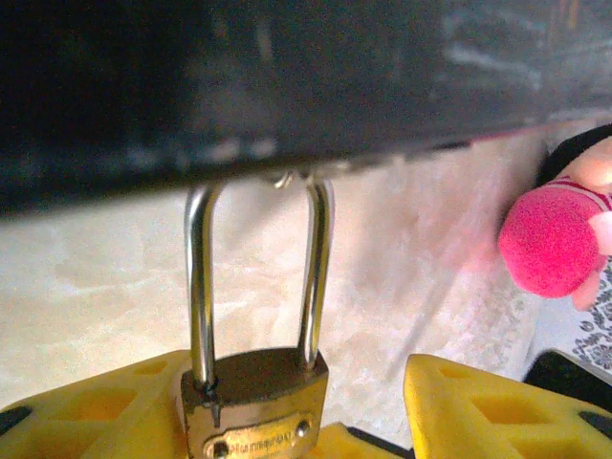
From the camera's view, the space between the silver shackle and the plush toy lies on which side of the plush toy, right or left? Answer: Left
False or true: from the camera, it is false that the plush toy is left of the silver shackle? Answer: True
